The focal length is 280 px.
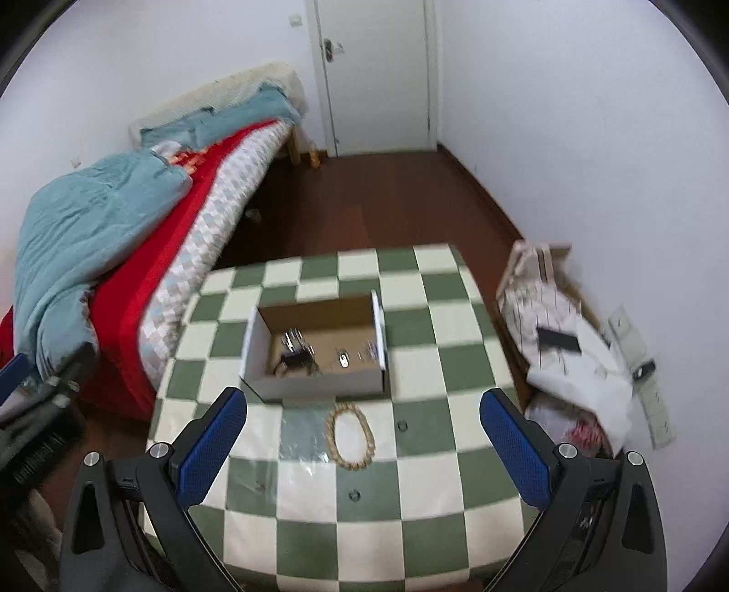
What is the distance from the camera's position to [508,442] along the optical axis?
8.0 cm

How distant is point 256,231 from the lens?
56.76 inches

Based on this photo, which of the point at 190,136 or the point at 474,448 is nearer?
the point at 474,448

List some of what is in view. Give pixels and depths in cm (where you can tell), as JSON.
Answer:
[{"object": "open cardboard box", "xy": [315, 378], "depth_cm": 32.2}, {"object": "wooden bead bracelet", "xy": [350, 436]}, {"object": "silver chain", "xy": [292, 339]}, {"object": "phone", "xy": [565, 346], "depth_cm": 62.5}, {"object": "white door", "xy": [374, 78], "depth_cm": 158.0}]

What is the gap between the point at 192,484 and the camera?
60 mm

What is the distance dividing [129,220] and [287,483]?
0.814 meters

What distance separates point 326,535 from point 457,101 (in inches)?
85.55

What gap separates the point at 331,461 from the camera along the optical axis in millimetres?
310

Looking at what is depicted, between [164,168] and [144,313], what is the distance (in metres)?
0.644

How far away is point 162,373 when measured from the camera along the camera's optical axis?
1.472 ft

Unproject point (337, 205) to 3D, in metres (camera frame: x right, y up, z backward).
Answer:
(-0.144, 0.600, -1.539)

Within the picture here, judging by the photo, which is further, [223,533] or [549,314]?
[549,314]

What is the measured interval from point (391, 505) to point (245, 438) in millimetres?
210

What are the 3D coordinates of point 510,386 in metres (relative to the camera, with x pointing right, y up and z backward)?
(0.209, -0.110, -0.351)

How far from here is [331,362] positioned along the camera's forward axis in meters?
0.401

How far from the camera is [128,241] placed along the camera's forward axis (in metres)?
0.557

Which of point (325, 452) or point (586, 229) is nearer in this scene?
point (325, 452)

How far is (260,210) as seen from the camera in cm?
160.4
